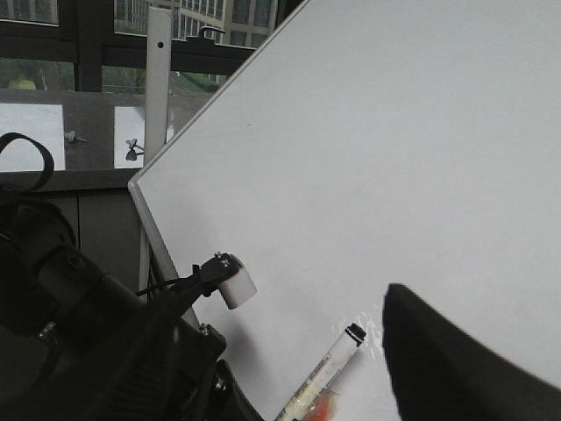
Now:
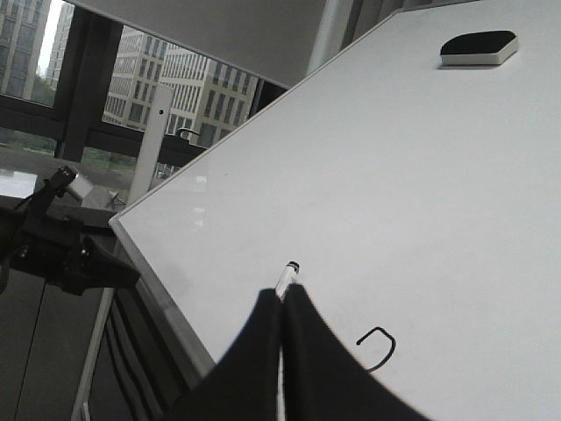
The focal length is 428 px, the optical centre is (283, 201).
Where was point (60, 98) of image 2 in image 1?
[64, 11]
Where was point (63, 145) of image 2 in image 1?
[80, 68]
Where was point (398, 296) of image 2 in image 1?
hidden
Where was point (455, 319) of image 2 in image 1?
out of view
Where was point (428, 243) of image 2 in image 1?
[544, 293]
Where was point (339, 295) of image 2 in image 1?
hidden
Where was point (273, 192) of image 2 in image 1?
[307, 162]
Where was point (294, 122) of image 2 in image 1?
[329, 41]
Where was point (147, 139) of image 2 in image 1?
[151, 82]
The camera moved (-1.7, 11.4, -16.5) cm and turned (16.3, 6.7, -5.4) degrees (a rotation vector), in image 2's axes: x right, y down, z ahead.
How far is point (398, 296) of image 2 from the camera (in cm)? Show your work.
In image 1: hidden, so can't triangulate
Estimated depth ≈ 40.6 cm
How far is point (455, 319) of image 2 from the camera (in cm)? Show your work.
In image 1: out of view, so can't triangulate
Estimated depth ≈ 36.2 cm
